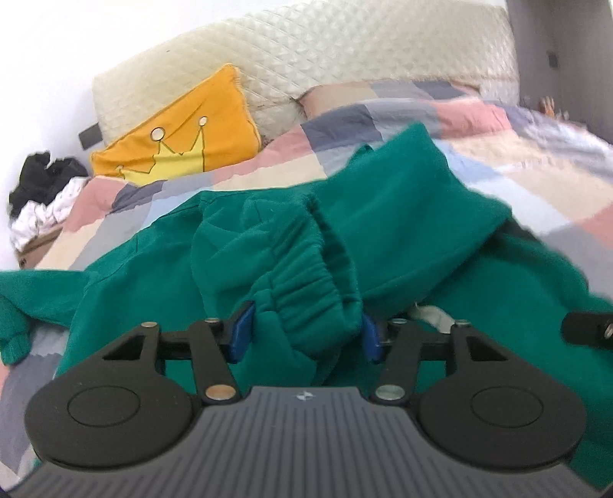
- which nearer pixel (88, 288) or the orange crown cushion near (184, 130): pixel (88, 288)
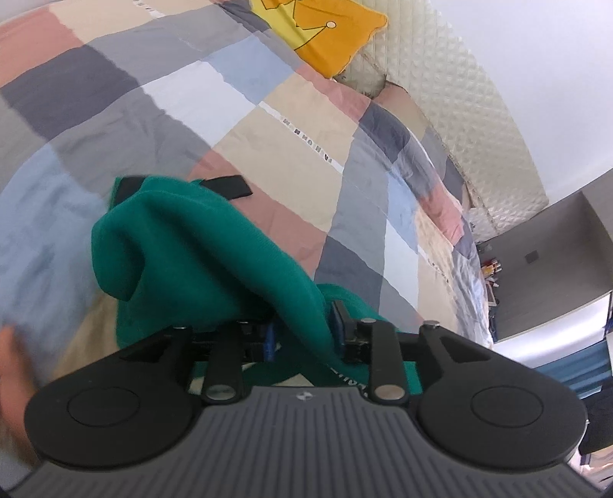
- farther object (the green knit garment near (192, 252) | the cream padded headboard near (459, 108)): cream padded headboard
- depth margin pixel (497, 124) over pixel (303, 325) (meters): 0.89
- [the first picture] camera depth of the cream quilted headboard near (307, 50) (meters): 0.85
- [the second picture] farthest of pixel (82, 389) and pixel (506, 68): pixel (506, 68)
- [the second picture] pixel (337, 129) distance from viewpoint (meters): 0.73
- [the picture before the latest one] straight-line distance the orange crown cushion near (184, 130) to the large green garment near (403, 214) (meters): 0.80
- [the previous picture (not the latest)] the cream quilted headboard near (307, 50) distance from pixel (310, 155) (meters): 0.51
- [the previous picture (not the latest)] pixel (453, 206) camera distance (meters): 0.26
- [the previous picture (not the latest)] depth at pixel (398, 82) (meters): 0.86
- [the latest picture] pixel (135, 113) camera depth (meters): 0.33
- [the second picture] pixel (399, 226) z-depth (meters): 0.76
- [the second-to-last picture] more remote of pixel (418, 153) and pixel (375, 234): pixel (418, 153)
